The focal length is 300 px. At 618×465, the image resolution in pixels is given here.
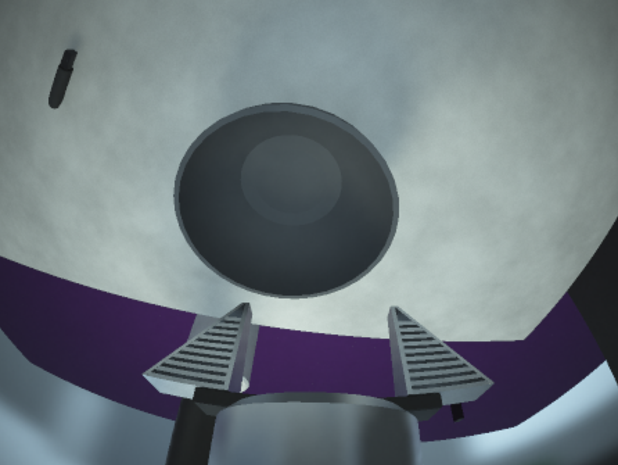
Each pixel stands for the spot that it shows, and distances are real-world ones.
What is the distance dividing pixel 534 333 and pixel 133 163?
8.877 ft

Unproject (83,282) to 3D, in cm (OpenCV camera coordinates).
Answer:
(-25.0, 5.5, 26.5)

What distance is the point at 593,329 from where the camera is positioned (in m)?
0.317

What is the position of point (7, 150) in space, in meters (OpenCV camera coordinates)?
(-0.281, -0.075, 0.170)

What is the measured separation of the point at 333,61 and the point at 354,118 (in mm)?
35

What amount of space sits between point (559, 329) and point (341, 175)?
2.830 meters

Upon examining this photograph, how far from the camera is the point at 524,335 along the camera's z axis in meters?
0.286

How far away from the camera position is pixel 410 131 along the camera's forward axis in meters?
0.161

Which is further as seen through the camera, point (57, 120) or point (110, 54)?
point (57, 120)

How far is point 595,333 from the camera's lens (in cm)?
31.1

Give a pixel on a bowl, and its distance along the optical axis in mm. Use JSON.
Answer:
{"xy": [286, 200], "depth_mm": 190}

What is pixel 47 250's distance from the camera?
241 mm

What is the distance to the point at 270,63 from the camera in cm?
14.3

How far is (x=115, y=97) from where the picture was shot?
152 mm

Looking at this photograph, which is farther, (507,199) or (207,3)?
(507,199)

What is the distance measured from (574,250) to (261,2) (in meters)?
0.321

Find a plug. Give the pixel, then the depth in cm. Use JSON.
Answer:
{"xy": [61, 78], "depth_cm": 13.2}

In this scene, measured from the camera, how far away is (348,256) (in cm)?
18.2
